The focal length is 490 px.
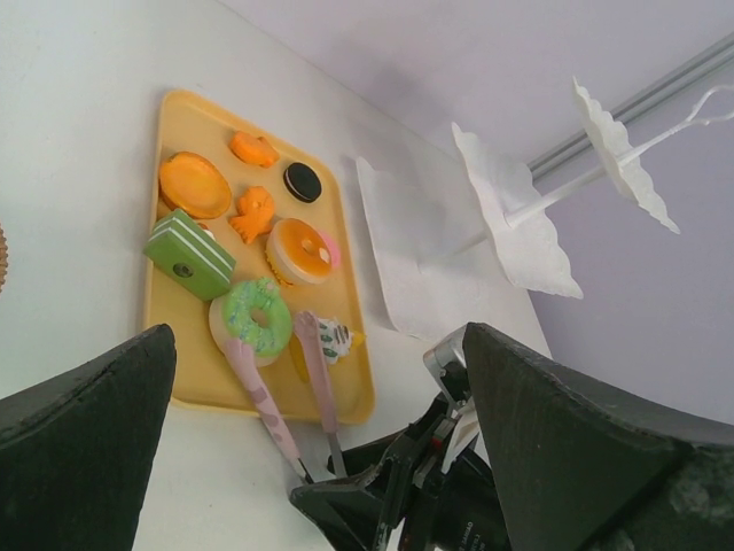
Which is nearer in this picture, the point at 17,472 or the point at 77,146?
the point at 17,472

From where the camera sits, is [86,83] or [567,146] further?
[567,146]

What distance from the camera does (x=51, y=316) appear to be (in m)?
0.287

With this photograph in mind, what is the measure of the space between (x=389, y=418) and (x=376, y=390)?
0.028 m

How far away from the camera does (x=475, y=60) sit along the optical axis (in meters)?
0.760

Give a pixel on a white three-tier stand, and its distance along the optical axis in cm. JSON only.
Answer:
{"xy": [524, 230], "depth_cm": 60.0}

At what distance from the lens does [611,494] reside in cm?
7.8

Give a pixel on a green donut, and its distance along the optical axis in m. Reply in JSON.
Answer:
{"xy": [255, 316], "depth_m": 0.377}

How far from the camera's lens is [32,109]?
342 mm

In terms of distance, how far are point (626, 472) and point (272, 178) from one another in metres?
0.478

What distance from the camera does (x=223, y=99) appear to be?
51.7 cm

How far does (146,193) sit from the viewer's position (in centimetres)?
38.5

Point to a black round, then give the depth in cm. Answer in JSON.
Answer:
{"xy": [302, 180], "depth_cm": 53.5}

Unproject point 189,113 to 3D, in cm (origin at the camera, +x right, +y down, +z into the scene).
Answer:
(-17.2, -15.7, 46.2)

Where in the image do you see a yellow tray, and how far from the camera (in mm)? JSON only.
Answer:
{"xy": [201, 362], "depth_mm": 350}

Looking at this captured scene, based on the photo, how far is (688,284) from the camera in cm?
78.7

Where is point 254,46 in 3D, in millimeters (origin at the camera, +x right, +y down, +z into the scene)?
(-144, -290, 612)

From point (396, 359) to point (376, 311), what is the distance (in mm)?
56

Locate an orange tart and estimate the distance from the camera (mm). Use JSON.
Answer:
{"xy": [194, 184], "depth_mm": 395}

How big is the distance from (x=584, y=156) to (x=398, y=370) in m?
0.652

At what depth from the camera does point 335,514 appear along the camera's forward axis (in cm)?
33.3

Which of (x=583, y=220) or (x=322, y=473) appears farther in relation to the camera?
(x=583, y=220)
